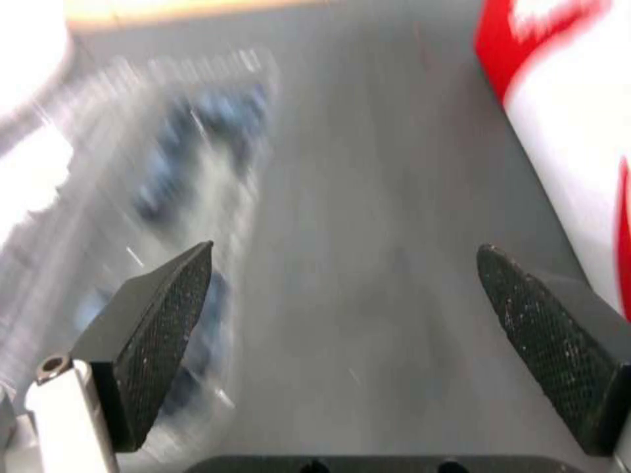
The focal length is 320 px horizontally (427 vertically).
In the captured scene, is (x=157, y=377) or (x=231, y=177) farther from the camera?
(x=231, y=177)

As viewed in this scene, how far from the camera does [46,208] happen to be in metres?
0.207

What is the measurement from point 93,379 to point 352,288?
11.5 centimetres

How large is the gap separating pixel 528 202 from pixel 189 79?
261mm

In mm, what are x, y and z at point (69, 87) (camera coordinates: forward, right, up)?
(281, -220, 102)

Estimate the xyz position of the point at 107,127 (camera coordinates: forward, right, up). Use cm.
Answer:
(24.6, -16.3, 6.6)

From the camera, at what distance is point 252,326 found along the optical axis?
15.6 centimetres

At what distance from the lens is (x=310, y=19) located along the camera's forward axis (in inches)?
12.10

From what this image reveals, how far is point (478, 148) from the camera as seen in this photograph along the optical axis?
0.203 metres

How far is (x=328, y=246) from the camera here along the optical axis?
17.6 cm

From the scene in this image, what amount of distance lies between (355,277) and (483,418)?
0.072 metres

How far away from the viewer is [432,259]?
16.7 cm

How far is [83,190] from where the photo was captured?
0.696 ft

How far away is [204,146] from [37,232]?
10.9cm

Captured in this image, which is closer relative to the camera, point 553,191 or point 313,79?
point 553,191

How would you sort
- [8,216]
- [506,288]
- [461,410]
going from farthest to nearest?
[8,216], [461,410], [506,288]

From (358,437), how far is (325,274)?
61 mm

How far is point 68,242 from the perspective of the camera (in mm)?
191

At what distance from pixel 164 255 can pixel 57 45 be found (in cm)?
27.8

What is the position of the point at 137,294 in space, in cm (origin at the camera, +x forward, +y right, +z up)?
(8.8, -4.9, -1.1)

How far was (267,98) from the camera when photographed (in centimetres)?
24.8

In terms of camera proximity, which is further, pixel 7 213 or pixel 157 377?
pixel 7 213

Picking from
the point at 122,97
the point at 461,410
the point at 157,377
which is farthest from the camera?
the point at 122,97
